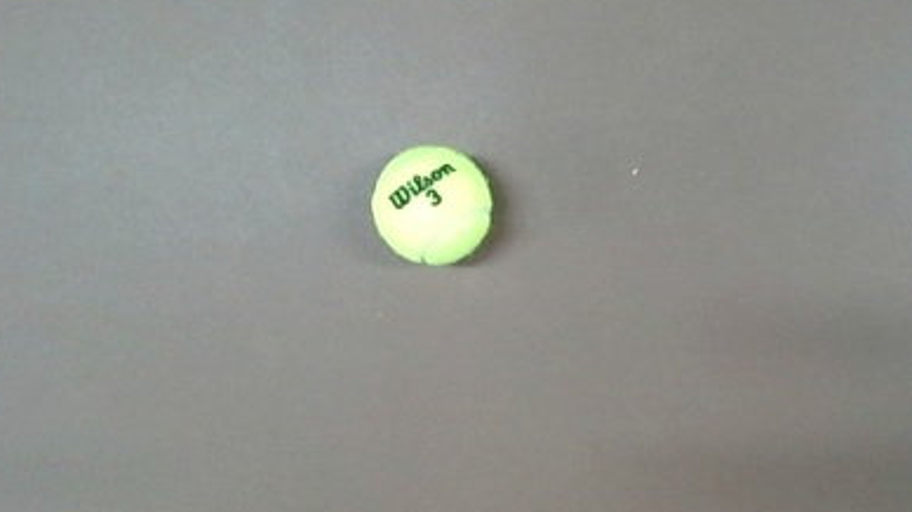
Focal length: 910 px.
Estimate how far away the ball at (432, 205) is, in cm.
51.6
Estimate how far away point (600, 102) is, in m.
0.557
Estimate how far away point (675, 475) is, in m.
0.598
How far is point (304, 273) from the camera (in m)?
0.578
